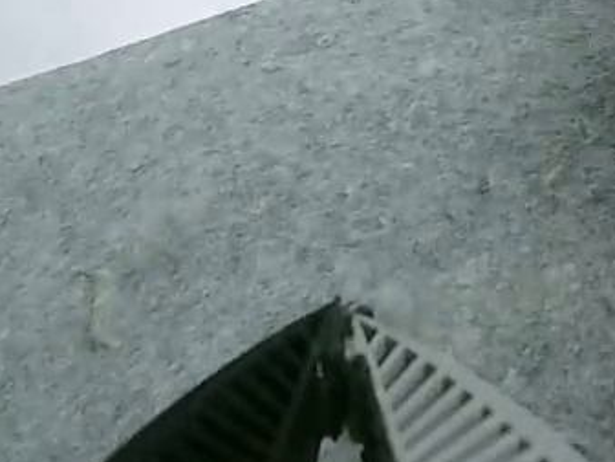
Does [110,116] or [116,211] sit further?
[110,116]

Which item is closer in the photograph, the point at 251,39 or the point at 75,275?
the point at 75,275

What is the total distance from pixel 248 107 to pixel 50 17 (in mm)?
140

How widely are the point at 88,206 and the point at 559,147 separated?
195 mm

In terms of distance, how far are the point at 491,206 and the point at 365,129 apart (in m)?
0.077

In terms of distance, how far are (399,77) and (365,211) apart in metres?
0.084

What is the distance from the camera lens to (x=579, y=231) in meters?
0.257

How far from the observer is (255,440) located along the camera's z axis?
0.102 metres

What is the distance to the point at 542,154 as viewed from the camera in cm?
28.9

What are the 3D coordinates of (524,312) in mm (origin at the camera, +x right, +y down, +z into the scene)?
(64, 24, 242)

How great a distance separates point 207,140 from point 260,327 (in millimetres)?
121

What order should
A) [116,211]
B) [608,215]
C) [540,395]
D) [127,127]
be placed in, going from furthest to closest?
[127,127]
[116,211]
[608,215]
[540,395]

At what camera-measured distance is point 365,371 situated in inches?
4.55

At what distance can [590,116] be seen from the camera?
0.296 m

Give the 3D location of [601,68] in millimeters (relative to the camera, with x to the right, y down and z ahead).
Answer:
(115, -64, 314)

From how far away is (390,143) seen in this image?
0.324 metres

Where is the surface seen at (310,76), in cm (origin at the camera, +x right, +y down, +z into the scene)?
(0.1, -7.1, 37.9)

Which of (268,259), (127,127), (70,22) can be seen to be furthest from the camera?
(70,22)

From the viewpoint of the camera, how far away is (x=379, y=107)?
0.344 metres

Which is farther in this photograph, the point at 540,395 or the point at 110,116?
the point at 110,116

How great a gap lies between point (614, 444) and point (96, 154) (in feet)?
0.877

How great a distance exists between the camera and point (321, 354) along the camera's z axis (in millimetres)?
120

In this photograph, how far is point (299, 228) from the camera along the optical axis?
304mm
